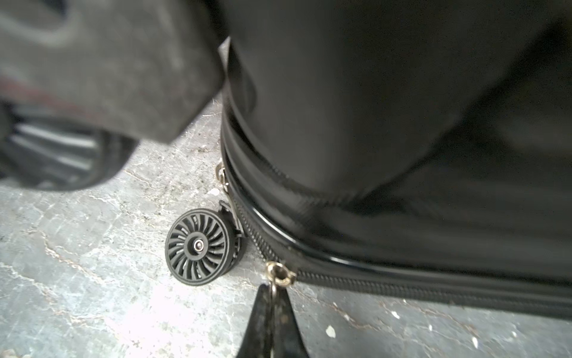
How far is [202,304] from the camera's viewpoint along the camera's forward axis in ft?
0.555

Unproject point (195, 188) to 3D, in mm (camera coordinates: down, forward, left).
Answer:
(10, 219, 89)

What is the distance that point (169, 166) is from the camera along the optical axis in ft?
0.761

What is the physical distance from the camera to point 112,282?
0.178 meters

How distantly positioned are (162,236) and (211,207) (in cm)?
5.2

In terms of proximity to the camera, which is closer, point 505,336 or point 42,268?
point 505,336

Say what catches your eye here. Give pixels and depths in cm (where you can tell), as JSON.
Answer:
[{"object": "brass slider", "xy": [280, 276]}, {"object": "spoked wheel", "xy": [198, 245], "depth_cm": 16.7}]

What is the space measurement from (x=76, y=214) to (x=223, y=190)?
15.7 cm

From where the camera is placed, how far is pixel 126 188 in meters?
0.221

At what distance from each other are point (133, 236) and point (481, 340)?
1.022 ft

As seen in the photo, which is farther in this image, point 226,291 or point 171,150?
point 171,150

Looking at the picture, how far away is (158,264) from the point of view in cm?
18.5

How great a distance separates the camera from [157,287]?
176 millimetres

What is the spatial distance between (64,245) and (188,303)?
0.138m

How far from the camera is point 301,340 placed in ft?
0.203

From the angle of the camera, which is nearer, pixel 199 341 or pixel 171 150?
pixel 199 341

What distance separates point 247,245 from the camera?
0.190 metres

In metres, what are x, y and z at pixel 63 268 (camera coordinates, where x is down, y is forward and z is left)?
(0.077, 0.184, 0.197)
